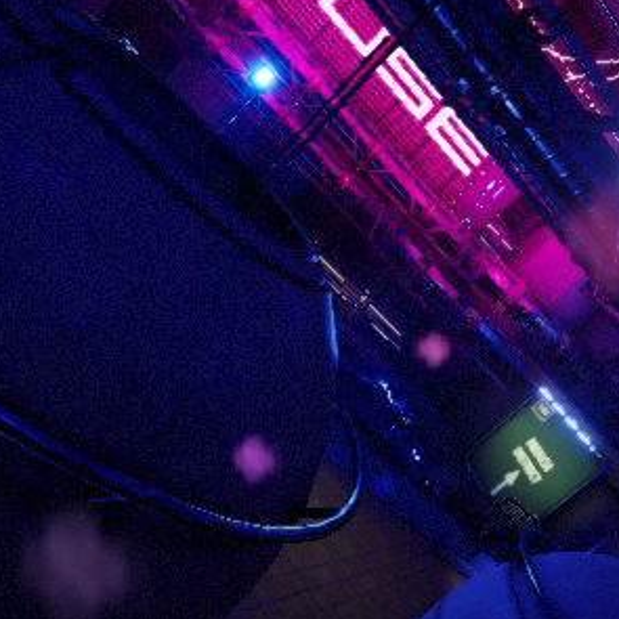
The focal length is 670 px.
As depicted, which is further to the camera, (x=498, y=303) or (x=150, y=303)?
(x=498, y=303)

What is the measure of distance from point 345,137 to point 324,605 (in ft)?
108

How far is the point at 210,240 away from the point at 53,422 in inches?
71.1

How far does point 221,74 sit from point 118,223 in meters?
36.8

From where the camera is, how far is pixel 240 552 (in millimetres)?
5790

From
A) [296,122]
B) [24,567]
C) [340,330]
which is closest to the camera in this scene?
[24,567]

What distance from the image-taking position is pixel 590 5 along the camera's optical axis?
42315mm

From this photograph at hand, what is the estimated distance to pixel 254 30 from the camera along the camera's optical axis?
128 feet

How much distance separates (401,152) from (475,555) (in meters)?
29.7

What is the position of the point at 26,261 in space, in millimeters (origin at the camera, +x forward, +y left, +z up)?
(4470, 1777, 267)

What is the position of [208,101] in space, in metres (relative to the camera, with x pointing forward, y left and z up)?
(42.73, 5.85, 12.03)

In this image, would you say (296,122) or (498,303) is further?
(296,122)

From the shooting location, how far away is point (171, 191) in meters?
5.24

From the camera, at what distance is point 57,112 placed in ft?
16.3

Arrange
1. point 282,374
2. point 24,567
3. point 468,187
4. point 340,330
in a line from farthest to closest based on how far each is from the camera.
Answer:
point 468,187 > point 340,330 > point 282,374 > point 24,567

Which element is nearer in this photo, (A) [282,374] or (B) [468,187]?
(A) [282,374]

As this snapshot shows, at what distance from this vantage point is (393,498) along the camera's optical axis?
2047cm

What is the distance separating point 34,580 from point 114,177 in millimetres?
2839

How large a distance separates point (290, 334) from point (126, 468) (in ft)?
6.27

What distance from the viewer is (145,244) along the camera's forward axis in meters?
4.95

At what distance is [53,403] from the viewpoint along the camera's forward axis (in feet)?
14.5

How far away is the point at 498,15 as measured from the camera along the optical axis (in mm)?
13429

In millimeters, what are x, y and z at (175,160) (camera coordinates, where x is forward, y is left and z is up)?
(5486, 1018, 1104)
